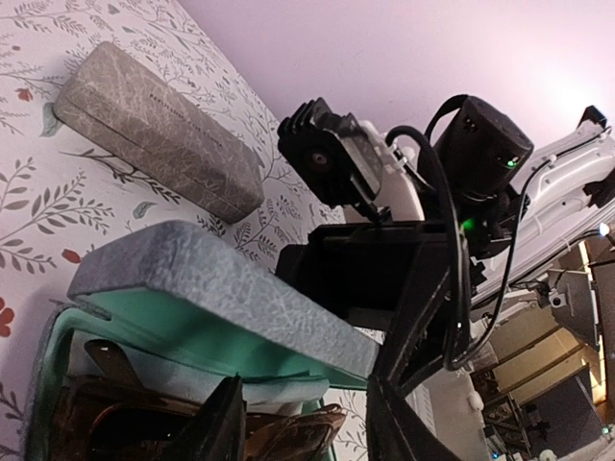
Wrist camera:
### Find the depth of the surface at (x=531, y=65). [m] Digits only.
0.491

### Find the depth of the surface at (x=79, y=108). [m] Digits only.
0.144

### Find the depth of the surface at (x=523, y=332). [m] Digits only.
4.078

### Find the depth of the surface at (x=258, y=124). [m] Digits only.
0.455

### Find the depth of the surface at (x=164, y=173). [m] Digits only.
0.195

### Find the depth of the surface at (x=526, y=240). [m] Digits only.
0.379

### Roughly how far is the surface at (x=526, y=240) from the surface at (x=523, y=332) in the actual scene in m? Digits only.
5.061

